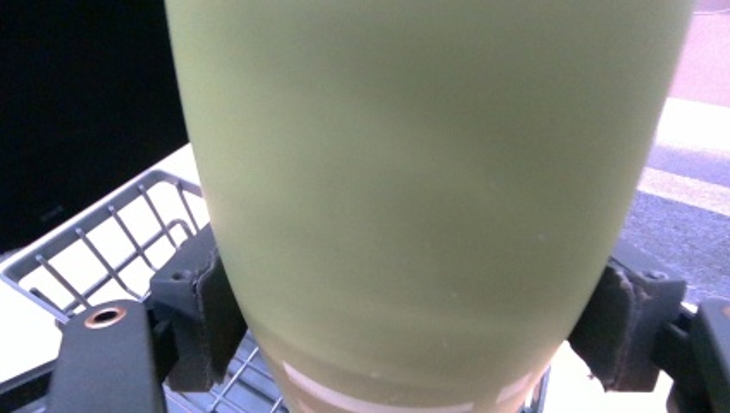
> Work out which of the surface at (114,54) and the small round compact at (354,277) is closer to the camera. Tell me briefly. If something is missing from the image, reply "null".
null
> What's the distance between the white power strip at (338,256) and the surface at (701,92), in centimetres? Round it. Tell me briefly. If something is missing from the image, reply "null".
null
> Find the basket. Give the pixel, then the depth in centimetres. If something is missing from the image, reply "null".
(93,250), 21 centimetres
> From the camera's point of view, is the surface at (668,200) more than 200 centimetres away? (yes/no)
no
